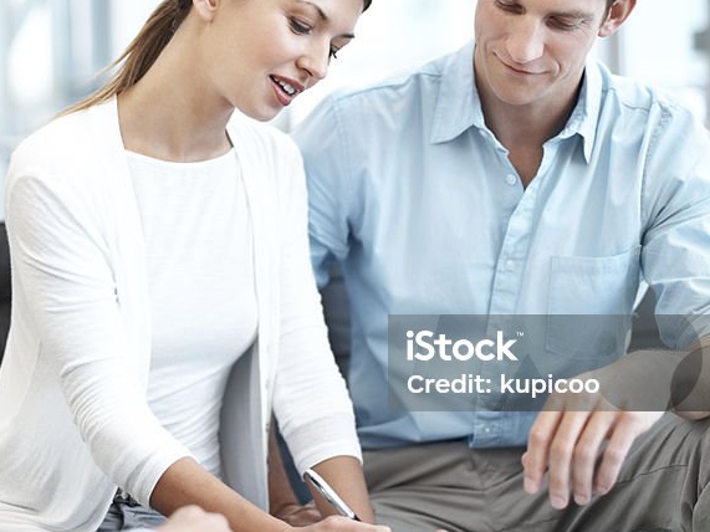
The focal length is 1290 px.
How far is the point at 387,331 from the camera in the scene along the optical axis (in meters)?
1.80

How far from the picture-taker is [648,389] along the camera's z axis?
1454 millimetres

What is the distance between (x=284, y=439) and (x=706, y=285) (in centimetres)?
57

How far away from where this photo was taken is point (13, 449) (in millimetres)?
1410

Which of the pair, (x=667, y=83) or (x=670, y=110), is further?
(x=667, y=83)

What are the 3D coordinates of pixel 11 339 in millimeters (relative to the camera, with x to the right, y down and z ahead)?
(-391, 85, 1454)

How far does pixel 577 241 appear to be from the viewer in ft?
5.76

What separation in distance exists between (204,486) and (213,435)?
0.26m

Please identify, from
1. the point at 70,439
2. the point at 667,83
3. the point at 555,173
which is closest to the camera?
the point at 70,439

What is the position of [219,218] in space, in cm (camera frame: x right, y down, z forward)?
(-16, -6, 154)

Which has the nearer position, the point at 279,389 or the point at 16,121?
the point at 279,389

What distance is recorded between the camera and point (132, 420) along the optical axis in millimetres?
1319

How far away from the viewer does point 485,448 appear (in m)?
1.77

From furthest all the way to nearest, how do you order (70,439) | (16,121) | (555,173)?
(16,121) → (555,173) → (70,439)

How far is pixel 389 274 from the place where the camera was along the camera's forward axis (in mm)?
1776

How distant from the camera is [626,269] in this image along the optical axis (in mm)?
1758

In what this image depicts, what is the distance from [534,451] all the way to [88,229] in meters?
0.52

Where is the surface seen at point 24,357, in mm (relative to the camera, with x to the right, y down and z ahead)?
(-370, 103, 1426)

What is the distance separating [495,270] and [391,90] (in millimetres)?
308

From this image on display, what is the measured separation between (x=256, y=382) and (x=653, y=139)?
65cm

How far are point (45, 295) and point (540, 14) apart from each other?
71 cm

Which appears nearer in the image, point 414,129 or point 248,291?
point 248,291

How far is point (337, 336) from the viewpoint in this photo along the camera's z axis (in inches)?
80.5
